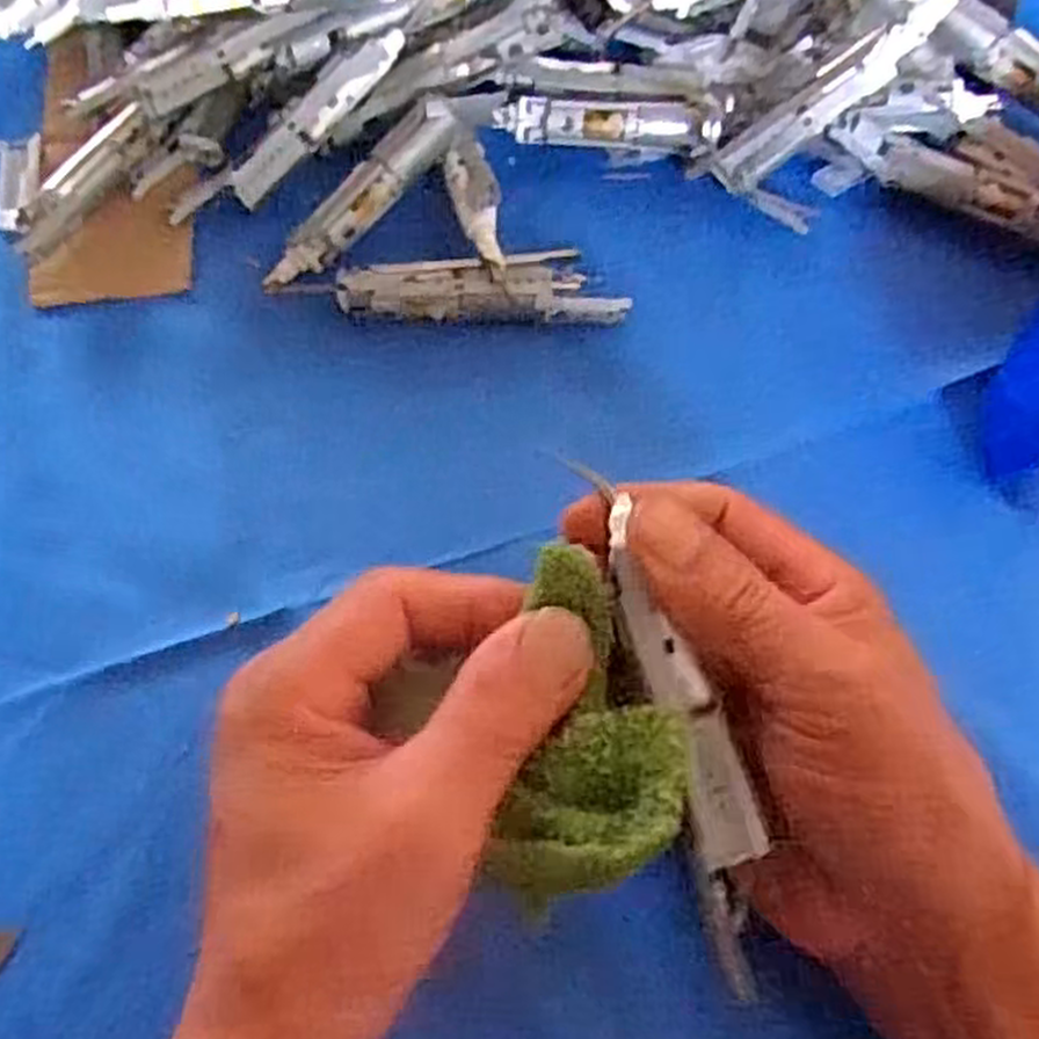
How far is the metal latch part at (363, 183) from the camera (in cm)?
36.6
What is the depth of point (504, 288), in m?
0.350
